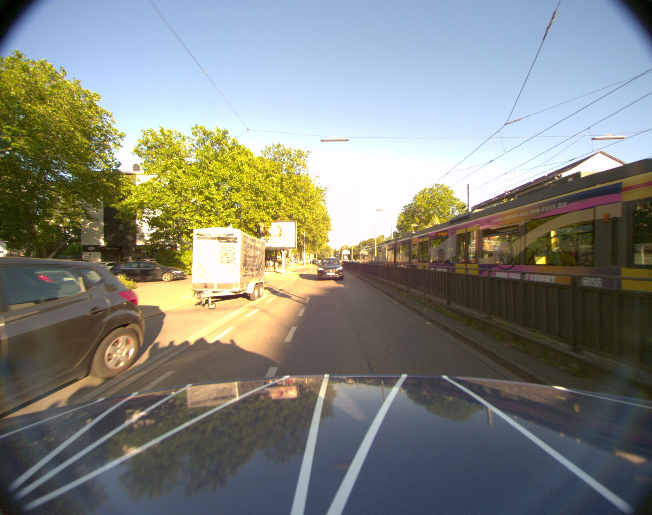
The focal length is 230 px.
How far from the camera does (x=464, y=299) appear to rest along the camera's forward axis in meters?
4.90

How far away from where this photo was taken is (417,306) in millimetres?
6984

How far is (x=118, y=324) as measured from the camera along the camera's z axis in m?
3.15

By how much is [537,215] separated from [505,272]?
1.90 meters

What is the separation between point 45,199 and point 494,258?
120 feet

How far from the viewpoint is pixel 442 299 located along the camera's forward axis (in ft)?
19.0

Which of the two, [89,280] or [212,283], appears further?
[212,283]

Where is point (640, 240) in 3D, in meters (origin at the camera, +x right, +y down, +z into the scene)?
(5.99, -0.38, 4.38)

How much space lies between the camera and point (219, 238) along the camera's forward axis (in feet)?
24.6

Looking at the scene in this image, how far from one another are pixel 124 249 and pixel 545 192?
123 feet

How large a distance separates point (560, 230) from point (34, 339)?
9.15 m

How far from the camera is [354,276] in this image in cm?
2038

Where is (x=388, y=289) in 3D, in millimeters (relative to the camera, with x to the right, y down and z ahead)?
(2848, 1366, 10760)

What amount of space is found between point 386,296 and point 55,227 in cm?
3136

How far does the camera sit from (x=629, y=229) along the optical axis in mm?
4329

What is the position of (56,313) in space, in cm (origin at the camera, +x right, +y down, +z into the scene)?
(-336, 66, 284)

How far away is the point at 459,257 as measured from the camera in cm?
979

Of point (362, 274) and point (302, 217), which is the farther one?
point (302, 217)

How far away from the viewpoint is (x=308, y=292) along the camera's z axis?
456 inches

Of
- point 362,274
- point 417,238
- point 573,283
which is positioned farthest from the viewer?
point 362,274

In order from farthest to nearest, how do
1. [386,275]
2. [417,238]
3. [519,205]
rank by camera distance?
1. [417,238]
2. [386,275]
3. [519,205]

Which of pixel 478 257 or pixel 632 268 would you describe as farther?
pixel 478 257

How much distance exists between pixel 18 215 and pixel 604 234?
3610 centimetres
